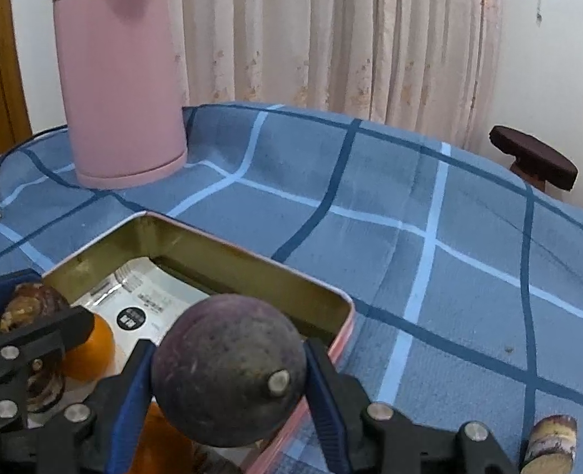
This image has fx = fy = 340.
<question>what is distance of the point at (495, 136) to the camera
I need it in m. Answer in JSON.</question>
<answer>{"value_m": 1.66}</answer>
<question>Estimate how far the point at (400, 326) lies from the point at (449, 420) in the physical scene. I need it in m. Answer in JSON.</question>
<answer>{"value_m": 0.07}</answer>
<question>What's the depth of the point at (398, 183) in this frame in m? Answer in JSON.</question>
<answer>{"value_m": 0.33}</answer>
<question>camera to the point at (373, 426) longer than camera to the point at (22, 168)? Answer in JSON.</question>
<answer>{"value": false}</answer>
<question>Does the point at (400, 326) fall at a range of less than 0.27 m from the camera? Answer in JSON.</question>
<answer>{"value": true}</answer>
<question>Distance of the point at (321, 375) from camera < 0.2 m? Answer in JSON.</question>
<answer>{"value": true}</answer>
